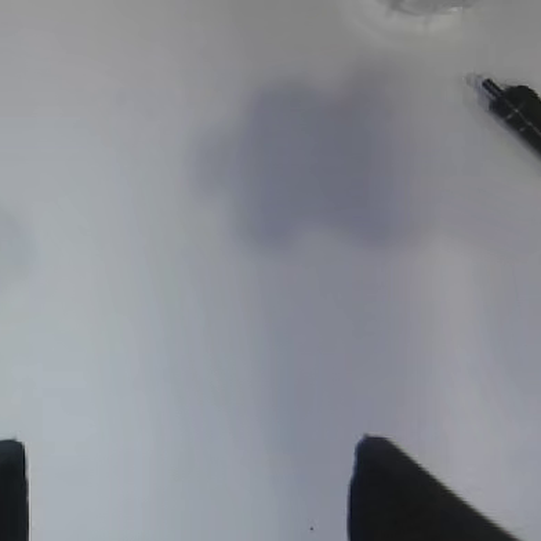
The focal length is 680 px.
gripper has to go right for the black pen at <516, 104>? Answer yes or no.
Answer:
yes
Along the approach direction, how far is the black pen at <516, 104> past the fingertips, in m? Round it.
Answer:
0.19
